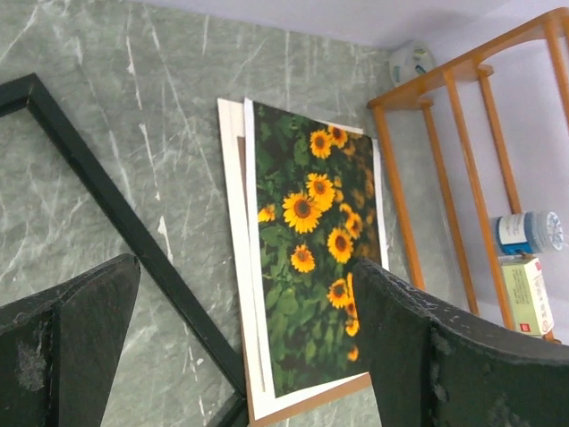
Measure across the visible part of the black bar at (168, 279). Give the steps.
Physical span ≈ 40.3 cm
Opposite edges: (31, 90), (245, 385)
Span in pixels = √((245 − 31)² + (385 − 90)²) = 364 px
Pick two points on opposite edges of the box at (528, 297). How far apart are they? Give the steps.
Physical span ≈ 5.4 cm
Opposite edges: (509, 302), (545, 293)
Span in pixels = √((545 − 509)² + (302 − 293)²) = 37 px
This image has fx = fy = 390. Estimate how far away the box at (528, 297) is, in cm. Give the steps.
Distance = focal length × physical span ÷ span in pixels = 390 × 5.4 ÷ 37 = 56.9 cm
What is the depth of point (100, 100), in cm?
43.5
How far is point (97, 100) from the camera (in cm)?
43.3
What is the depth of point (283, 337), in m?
0.517
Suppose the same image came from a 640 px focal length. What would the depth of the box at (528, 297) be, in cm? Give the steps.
Distance = focal length × physical span ÷ span in pixels = 640 × 5.4 ÷ 37 = 93.4 cm
